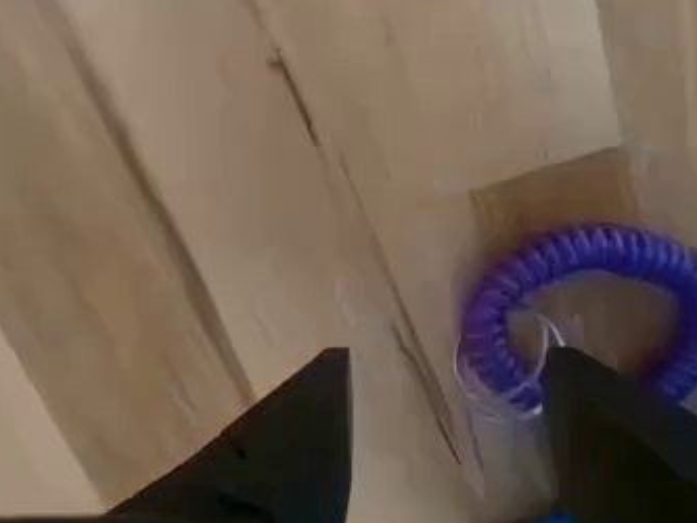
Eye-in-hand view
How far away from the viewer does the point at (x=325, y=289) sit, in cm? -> 14.0
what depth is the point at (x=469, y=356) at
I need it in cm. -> 14.1
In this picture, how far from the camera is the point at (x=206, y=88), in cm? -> 12.6
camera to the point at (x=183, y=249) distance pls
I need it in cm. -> 13.8
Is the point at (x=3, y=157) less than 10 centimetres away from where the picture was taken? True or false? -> False
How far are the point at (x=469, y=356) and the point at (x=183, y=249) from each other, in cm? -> 6.2
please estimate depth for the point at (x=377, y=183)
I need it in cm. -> 13.1
